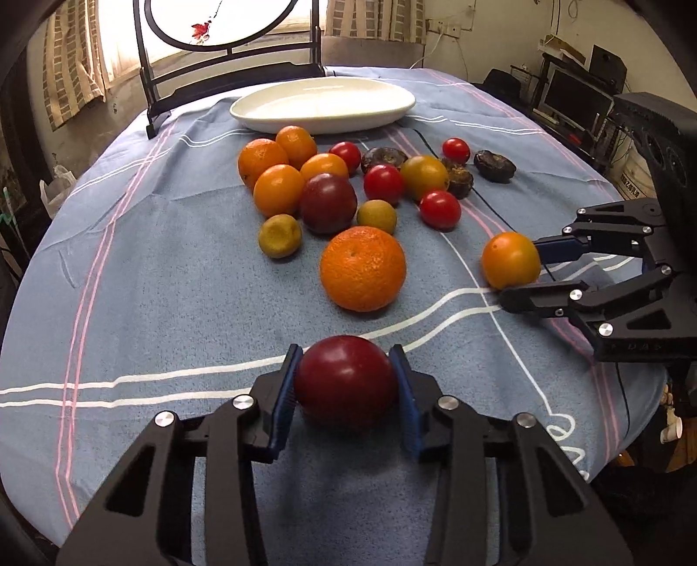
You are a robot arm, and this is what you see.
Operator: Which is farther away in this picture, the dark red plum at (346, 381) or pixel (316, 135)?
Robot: pixel (316, 135)
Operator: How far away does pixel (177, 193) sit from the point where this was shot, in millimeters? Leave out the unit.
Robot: 205
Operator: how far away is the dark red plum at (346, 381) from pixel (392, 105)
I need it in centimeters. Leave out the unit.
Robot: 38.7
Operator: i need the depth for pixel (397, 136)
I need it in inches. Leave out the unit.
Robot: 10.7
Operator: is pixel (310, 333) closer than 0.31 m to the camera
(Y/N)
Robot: Y
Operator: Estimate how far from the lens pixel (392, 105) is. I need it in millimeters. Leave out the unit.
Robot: 325
